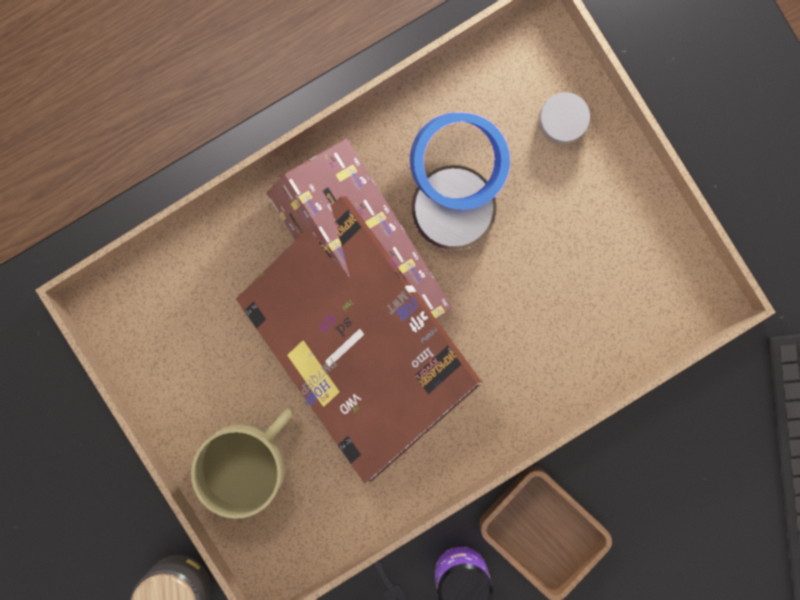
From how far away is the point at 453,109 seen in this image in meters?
2.025

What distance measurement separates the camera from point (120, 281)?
2.026 meters

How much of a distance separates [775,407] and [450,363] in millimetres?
362

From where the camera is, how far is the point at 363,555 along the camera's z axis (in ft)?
6.577

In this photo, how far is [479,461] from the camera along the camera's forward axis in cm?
202.6

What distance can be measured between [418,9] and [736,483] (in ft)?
3.334

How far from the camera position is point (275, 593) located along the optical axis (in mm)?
2026

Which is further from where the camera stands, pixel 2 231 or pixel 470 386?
pixel 2 231

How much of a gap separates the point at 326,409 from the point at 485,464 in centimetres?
18.7

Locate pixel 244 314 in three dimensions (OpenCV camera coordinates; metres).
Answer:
(-0.157, 0.015, 2.026)

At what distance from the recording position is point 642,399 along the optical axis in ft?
6.656

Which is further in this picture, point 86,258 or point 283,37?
point 283,37

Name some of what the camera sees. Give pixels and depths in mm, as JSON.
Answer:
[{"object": "can", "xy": [462, 576], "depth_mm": 1895}]

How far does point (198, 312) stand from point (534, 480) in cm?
37.9

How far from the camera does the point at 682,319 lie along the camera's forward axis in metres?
2.026

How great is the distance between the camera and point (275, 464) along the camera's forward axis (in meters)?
2.022

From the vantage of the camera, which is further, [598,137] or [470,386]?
[598,137]

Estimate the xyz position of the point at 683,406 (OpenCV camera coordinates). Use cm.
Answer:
(28.7, 10.8, 202.9)
